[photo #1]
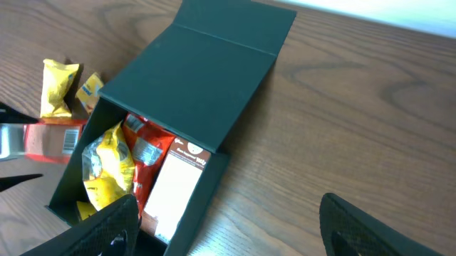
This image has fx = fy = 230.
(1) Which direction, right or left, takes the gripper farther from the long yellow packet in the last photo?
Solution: right
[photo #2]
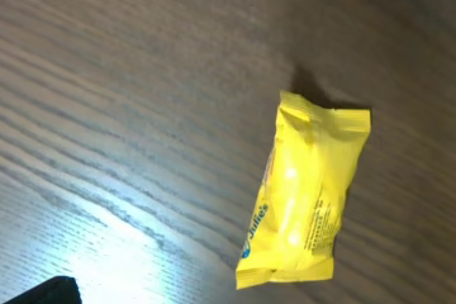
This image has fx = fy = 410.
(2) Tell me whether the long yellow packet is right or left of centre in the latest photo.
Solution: right
